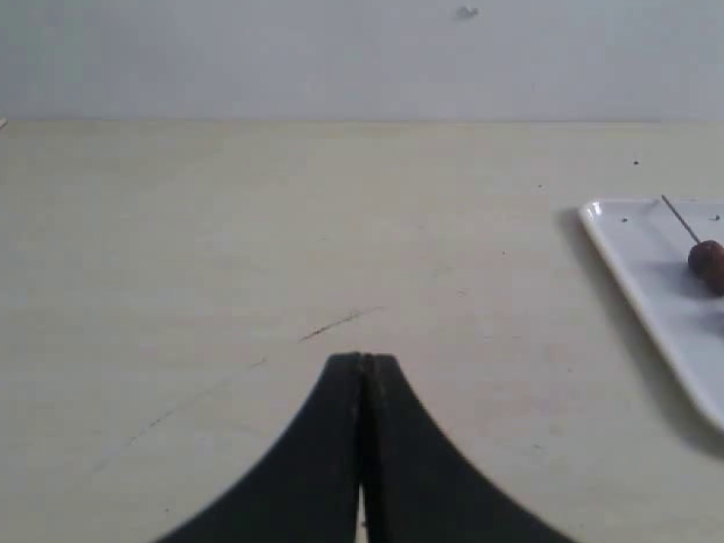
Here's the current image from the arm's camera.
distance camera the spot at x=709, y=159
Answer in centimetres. about 61.4 cm
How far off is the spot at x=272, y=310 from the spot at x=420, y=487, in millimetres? about 329 mm
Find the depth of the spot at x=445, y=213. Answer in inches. about 20.0 in
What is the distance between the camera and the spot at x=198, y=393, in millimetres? about 336 mm
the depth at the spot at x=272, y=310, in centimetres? about 39.5 cm
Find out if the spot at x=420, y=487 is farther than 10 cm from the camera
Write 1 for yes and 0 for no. 0
